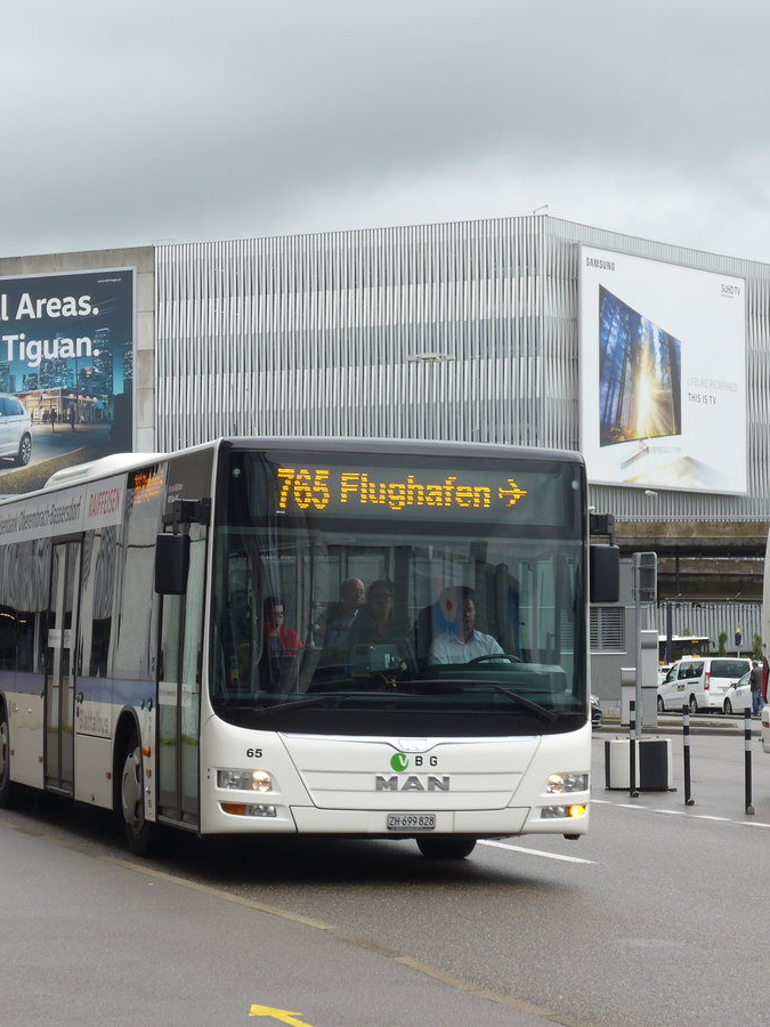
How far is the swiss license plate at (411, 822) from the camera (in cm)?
1933.0
